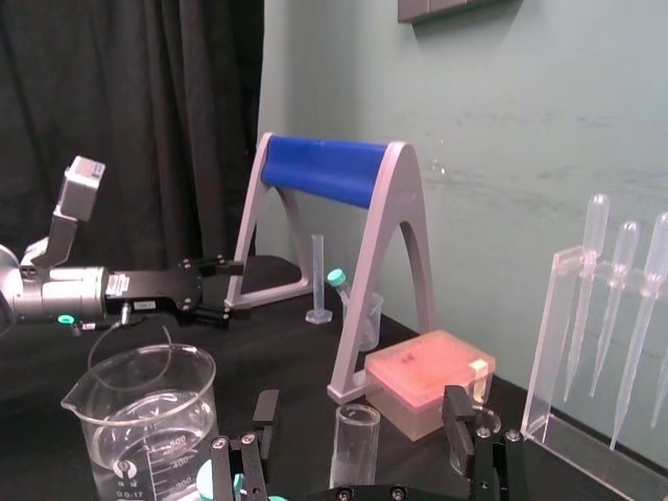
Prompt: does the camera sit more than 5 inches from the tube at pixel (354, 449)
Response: yep

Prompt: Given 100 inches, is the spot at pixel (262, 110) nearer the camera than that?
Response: yep

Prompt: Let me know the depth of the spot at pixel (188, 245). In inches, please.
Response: 43.1

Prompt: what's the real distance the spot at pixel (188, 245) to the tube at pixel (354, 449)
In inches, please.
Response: 40.5

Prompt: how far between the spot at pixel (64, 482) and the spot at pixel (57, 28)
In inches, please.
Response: 43.0

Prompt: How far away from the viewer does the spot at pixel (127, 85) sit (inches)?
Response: 41.8

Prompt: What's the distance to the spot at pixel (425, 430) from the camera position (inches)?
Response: 15.7

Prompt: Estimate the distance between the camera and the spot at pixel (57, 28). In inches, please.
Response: 39.3

